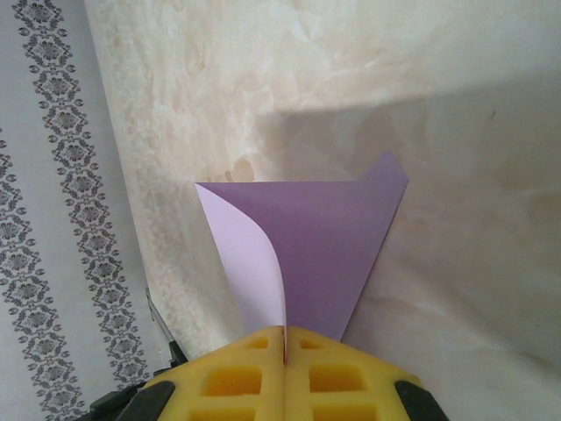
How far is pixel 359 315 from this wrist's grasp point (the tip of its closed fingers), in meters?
0.052

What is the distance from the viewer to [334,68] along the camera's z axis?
0.381 feet

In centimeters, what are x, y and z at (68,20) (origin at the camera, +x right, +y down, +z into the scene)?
(-37.2, -34.0, 59.8)

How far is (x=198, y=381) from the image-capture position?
65 mm

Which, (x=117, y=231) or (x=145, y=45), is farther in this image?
(x=117, y=231)

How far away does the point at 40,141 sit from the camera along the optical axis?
1.984 ft

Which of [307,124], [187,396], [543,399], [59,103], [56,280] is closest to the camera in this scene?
[187,396]

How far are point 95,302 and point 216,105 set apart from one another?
64.1 centimetres

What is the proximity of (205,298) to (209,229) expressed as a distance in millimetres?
93

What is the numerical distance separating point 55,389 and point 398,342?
807mm

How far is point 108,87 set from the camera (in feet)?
1.798

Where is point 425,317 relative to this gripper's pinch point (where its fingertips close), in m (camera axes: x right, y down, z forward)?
(0.045, -0.003, 0.014)

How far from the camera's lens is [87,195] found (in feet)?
2.147

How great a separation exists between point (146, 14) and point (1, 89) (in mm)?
455

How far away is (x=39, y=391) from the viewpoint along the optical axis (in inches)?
26.26

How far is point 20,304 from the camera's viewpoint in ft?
2.061

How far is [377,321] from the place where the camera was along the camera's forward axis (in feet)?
0.418

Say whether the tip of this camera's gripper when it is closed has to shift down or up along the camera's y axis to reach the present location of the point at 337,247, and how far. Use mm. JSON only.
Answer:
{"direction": "up", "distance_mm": 24}

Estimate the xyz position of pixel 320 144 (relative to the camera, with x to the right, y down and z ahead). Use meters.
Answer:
(0.015, -0.027, 0.132)

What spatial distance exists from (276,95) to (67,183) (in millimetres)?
625

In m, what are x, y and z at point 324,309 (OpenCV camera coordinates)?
(0.016, 0.035, 0.126)

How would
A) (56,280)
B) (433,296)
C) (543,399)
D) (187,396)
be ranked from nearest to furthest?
(187,396) < (543,399) < (433,296) < (56,280)

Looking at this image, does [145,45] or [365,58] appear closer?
[365,58]

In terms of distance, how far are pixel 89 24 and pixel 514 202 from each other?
68.7 centimetres

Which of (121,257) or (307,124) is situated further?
(121,257)

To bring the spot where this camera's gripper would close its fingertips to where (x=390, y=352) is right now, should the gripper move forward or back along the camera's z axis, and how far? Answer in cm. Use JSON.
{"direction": "forward", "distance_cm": 3.1}

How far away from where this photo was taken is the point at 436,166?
92mm
